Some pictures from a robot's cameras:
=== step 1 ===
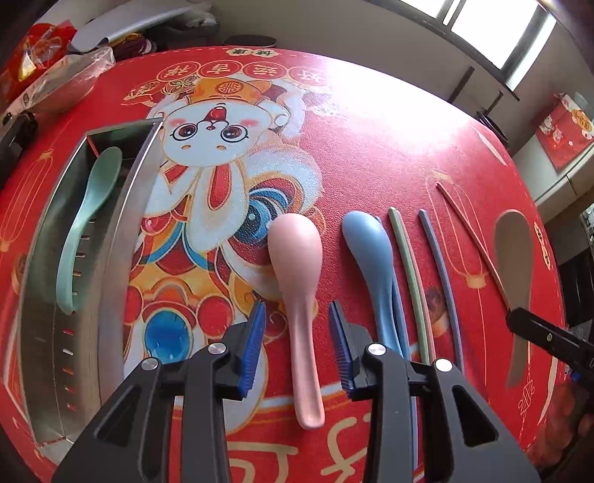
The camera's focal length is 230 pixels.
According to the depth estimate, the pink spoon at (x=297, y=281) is 13 centimeters from the camera.
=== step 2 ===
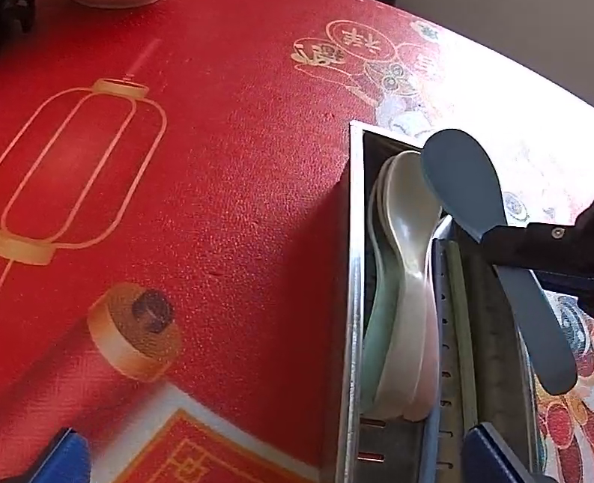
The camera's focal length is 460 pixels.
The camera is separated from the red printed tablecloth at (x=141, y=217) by 23 centimeters.
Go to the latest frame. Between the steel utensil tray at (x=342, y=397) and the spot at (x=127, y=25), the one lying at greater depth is the spot at (x=127, y=25).
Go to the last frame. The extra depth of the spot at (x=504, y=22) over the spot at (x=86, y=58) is 82 centimeters.
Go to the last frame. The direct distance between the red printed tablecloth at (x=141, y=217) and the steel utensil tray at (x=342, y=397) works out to 14 centimeters.
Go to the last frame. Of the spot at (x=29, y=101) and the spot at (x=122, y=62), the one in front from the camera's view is the spot at (x=29, y=101).
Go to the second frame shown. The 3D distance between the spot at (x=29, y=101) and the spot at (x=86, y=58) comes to 6 centimeters.
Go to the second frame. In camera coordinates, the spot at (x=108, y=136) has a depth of 26 centimeters.
